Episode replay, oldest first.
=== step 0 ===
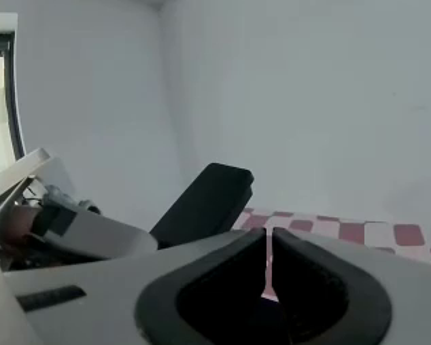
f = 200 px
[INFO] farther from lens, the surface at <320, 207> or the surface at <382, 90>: The surface at <320, 207>.
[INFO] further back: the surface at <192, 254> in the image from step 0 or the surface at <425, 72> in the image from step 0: The surface at <425, 72> in the image from step 0.
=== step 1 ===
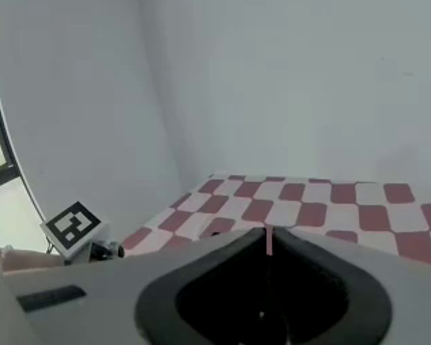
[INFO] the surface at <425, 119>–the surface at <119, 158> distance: 1843mm.
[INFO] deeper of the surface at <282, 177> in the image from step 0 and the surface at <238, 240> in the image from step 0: The surface at <282, 177> in the image from step 0.
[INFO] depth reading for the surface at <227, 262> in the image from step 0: 85mm.
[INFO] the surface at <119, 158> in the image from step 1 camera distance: 1448mm.
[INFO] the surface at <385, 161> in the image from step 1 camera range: 848mm.
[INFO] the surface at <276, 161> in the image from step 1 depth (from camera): 1248mm.
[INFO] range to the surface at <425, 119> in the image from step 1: 628mm.
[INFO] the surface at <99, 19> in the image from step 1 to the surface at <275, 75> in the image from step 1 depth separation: 153mm.
